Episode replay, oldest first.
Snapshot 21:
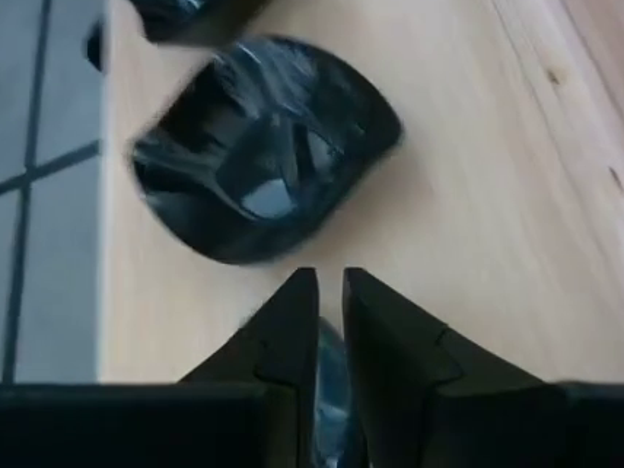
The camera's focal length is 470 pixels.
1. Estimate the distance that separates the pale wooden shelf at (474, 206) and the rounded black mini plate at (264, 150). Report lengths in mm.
76 mm
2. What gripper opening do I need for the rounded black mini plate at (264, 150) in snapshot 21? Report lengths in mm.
87 mm
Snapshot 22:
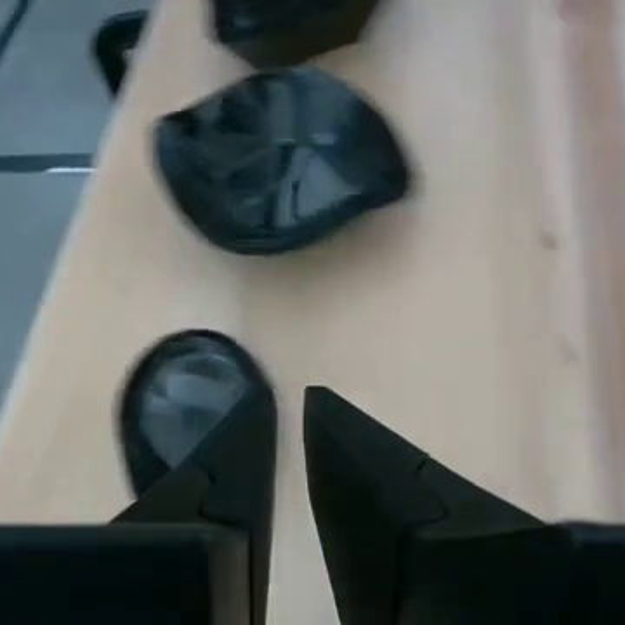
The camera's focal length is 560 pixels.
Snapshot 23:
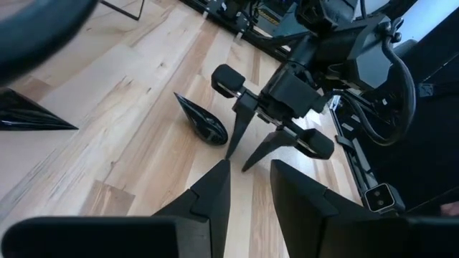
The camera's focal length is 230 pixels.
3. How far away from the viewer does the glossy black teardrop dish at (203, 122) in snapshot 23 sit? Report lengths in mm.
319 mm
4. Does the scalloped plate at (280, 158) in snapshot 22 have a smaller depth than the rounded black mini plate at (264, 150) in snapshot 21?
no
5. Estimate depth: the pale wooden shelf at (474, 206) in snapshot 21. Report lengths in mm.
156 mm
